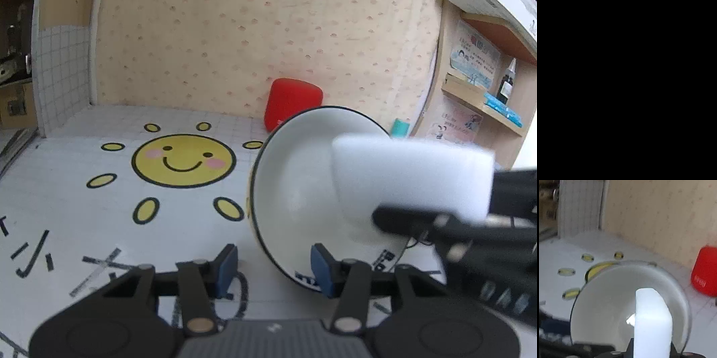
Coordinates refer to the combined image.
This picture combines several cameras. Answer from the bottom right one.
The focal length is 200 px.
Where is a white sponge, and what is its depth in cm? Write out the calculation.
Pixel: (651, 338)
Edge pixels: (633, 343), (671, 344)
Apparent size = √((671 - 633)² + (344 - 343)²) = 38 px
Physical size ≈ 1.8 cm
Distance = focal length · physical size / apparent size = 200 · 1.8 / 38 = 9.5 cm
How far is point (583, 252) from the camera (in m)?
0.42
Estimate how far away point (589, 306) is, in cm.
19.1
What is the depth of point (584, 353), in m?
0.15
